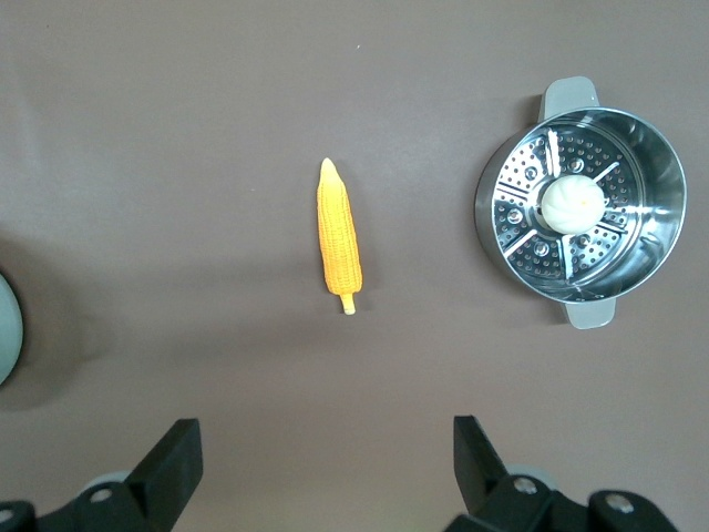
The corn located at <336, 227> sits 556mm from the camera.
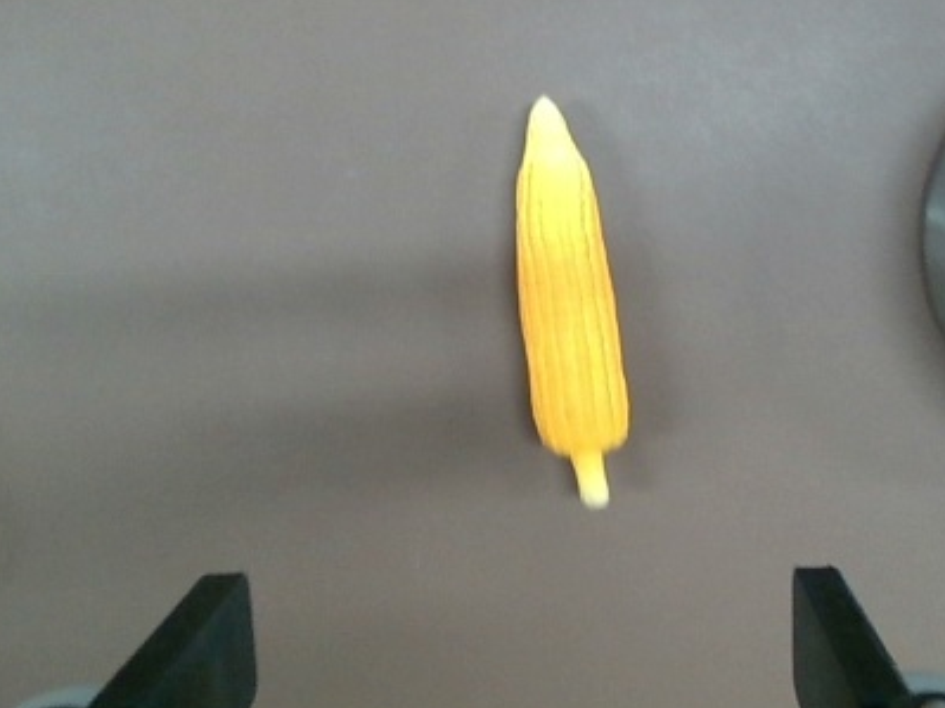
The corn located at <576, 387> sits 453mm from the camera.
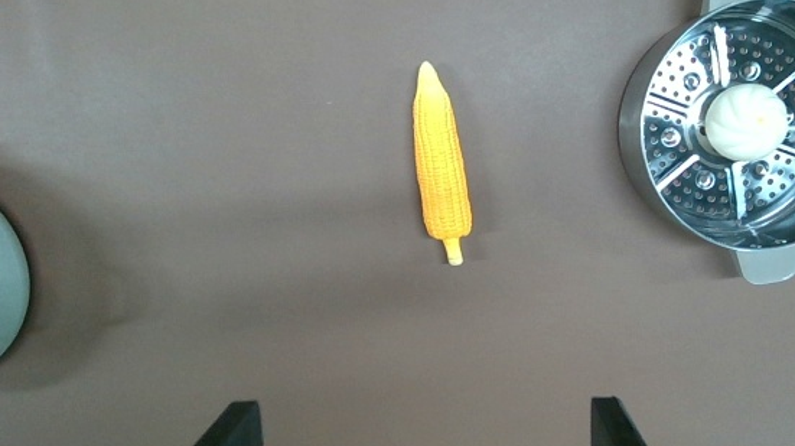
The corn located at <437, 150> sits 556mm from the camera.
